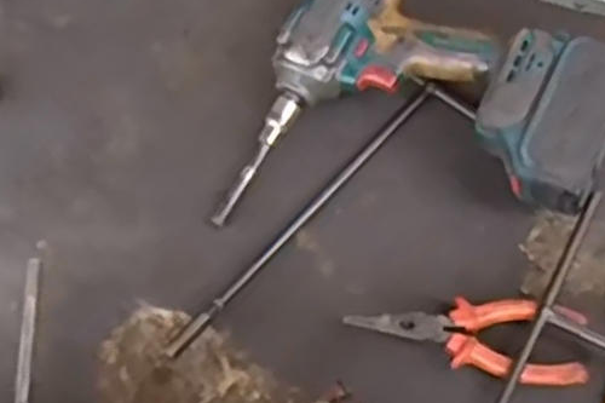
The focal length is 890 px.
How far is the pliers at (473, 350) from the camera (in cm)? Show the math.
Edge pixels: (342, 317), (586, 370)
Real size across the view ≈ 16.9 cm
Apparent size = √((586 - 342)² + (370 - 317)²) = 250 px
Distance = focal length × real size / apparent size = 890 × 16.9 / 250 = 60.2 cm
